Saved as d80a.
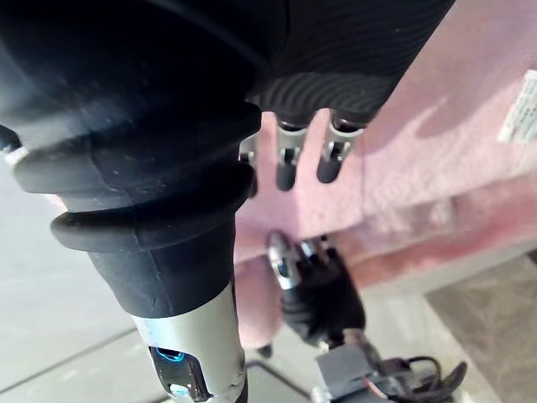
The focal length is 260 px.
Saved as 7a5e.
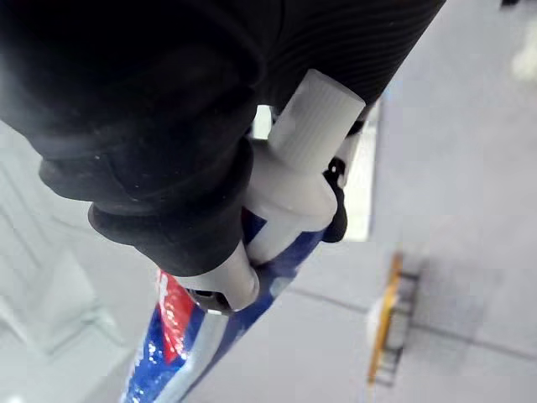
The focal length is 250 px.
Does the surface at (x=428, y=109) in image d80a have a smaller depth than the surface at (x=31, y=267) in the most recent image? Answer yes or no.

Yes

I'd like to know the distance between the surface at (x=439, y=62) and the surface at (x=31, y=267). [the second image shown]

Roughly 164.1 centimetres

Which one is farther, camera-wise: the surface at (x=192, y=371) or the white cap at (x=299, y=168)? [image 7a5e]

The surface at (x=192, y=371)

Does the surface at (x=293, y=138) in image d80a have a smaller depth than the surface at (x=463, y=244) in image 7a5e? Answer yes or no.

Yes

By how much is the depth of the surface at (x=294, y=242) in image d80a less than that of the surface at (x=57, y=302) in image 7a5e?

100.4 centimetres

